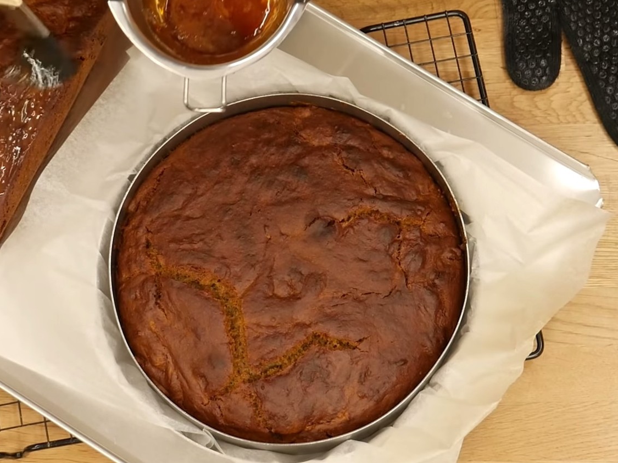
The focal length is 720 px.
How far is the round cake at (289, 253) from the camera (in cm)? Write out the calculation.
Opposite edges: (109, 270), (468, 270)
Physical span: about 24.3 cm
Apparent span = 468 - 109 = 359 px
Distance from the camera = focal length * physical span / apparent span = 720 * 24.3 / 359 = 48.7 cm
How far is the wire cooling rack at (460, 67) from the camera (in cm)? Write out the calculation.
Opposite edges: (380, 22), (544, 348)
Physical span: about 30.5 cm
Apparent span = sqrt((544 - 380)^2 + (348 - 22)^2) = 365 px
Distance from the camera = focal length * physical span / apparent span = 720 * 30.5 / 365 = 60.2 cm
